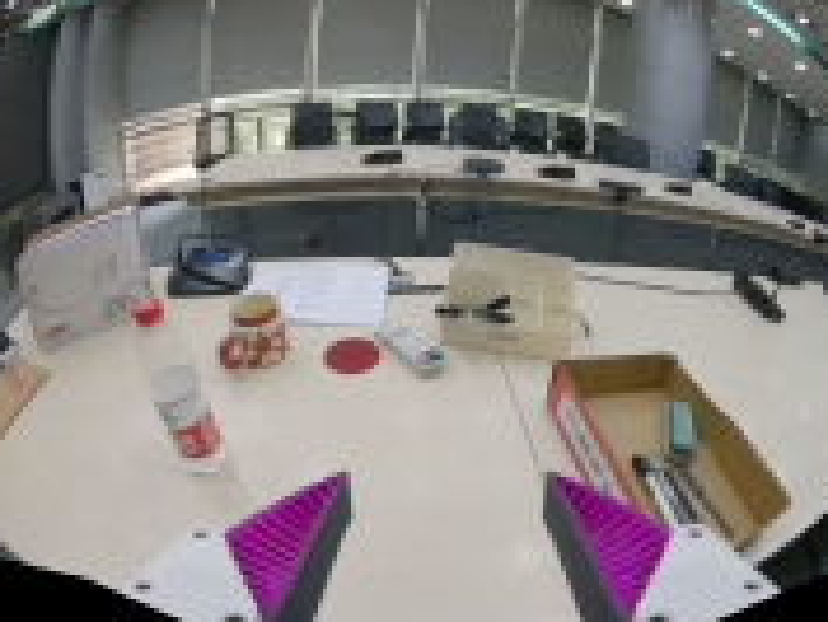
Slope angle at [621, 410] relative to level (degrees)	0°
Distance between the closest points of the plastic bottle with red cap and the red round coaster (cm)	22 centimeters
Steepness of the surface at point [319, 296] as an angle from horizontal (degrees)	3°
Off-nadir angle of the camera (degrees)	59°
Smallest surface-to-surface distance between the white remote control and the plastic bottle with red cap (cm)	29 centimeters
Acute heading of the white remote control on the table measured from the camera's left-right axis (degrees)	51°
